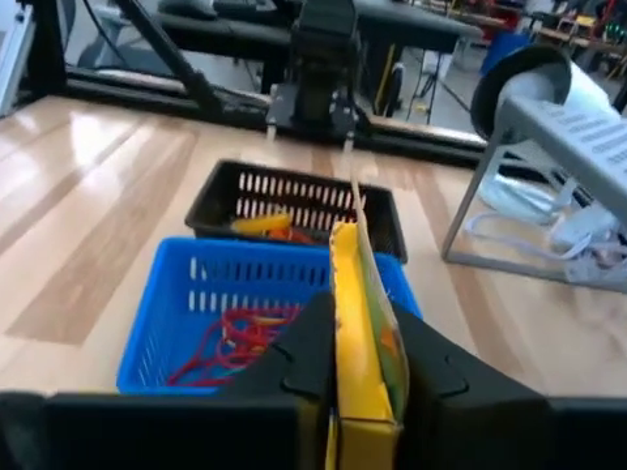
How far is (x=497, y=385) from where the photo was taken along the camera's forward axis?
0.200ft

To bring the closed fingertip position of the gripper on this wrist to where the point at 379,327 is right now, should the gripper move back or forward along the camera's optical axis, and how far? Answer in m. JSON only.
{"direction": "back", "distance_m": 0.026}

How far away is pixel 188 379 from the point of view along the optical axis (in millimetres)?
242

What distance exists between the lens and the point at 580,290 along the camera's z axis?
0.404 meters

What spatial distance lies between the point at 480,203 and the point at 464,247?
129 millimetres

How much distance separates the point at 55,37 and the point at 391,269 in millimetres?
537

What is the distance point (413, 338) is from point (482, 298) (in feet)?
1.040

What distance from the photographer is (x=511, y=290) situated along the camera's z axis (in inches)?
15.06

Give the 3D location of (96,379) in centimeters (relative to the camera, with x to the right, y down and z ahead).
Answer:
(-12.2, 8.1, 23.5)

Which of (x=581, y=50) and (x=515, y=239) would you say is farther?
(x=581, y=50)

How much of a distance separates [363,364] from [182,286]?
0.717ft

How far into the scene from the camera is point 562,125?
27.6 centimetres

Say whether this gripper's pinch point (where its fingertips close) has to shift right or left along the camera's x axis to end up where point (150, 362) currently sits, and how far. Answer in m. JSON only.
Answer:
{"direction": "left", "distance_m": 0.090}

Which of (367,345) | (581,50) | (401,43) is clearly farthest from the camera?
(581,50)

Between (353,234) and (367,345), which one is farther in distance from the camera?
(353,234)

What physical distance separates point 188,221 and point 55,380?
0.119 metres

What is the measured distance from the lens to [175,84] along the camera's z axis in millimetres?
649

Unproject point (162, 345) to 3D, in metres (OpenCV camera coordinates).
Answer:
(-0.084, 0.062, 0.235)

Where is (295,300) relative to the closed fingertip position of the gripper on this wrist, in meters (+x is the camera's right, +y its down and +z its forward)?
(-0.021, 0.026, 0.182)

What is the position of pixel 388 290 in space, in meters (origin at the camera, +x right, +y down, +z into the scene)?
(0.048, 0.036, 0.275)

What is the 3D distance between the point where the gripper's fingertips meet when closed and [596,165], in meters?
0.184

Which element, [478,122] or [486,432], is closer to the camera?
[486,432]

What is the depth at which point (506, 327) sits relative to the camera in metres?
0.339

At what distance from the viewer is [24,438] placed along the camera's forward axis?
35 mm

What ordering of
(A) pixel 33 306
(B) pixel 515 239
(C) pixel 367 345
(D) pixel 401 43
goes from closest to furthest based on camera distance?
(C) pixel 367 345, (A) pixel 33 306, (B) pixel 515 239, (D) pixel 401 43

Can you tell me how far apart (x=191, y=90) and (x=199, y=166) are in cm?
15.0

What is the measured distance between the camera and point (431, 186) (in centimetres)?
54.9
